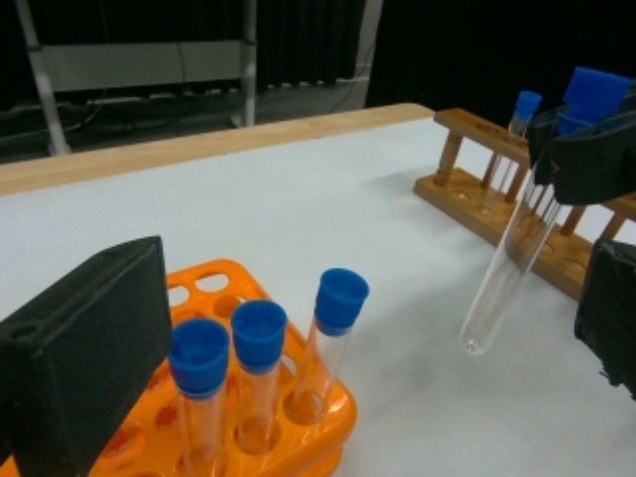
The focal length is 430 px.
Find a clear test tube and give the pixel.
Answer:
[507, 263]

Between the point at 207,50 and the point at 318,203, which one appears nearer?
the point at 318,203

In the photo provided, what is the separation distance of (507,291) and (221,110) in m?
2.152

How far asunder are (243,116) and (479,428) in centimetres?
182.5

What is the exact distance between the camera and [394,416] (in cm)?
23.5

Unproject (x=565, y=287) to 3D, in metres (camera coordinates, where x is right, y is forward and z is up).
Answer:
(0.196, 0.334, -0.039)

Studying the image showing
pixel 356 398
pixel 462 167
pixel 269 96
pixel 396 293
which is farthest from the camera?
pixel 269 96

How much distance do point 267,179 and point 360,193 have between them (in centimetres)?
9.3

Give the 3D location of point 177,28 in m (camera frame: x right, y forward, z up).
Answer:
(-0.617, 1.918, 0.926)

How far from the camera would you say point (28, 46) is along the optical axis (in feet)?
4.454

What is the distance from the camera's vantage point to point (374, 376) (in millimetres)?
255

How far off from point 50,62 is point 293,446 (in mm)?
1689

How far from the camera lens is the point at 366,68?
2747 mm

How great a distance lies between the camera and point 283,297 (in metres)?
0.300

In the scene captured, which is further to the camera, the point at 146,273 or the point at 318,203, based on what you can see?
the point at 318,203

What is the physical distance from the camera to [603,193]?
13.1 centimetres

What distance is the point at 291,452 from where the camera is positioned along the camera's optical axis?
165 mm

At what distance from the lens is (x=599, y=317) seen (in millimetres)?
78
